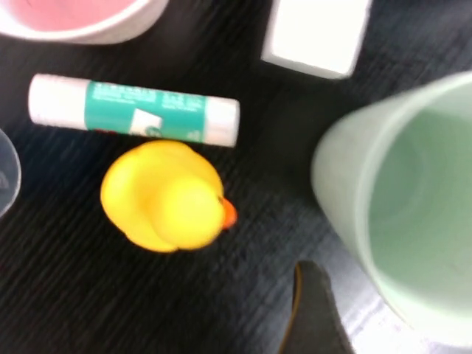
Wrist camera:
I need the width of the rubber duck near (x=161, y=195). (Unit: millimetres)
It's about 47 mm across.
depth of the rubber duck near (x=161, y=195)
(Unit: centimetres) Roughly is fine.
17 cm from the camera.
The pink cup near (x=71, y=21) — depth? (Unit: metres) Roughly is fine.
Approximately 0.19 m.
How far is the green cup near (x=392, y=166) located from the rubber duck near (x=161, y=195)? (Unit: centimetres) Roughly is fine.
Roughly 11 cm.
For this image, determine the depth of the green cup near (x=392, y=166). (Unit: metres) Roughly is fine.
It's about 0.21 m away.
